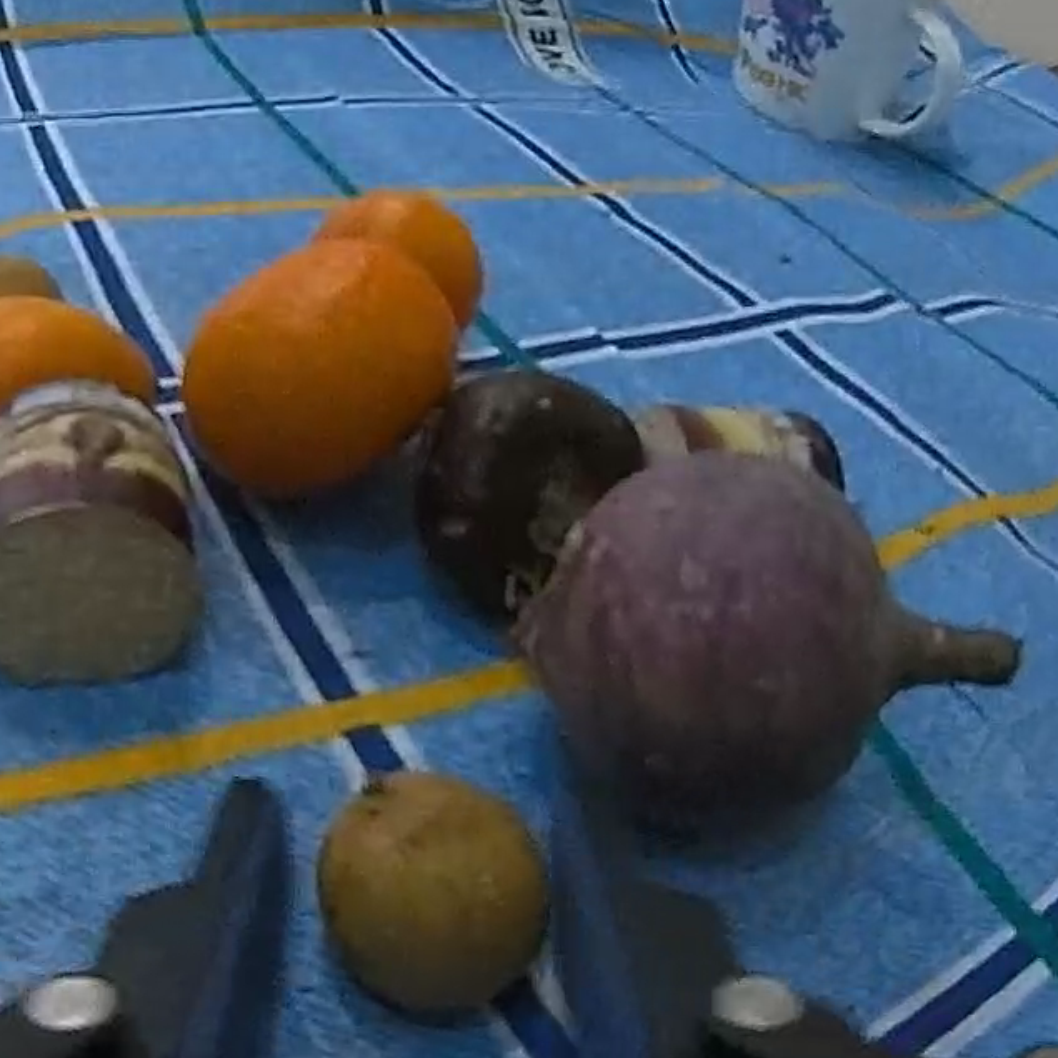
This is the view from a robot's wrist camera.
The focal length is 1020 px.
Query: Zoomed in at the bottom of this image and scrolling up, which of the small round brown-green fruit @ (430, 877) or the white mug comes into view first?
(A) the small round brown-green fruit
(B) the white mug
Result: (A) the small round brown-green fruit
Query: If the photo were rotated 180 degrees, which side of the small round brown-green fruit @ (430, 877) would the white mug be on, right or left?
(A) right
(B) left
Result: (B) left
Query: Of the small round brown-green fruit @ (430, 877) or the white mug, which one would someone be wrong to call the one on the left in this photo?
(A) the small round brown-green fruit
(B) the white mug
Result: (B) the white mug
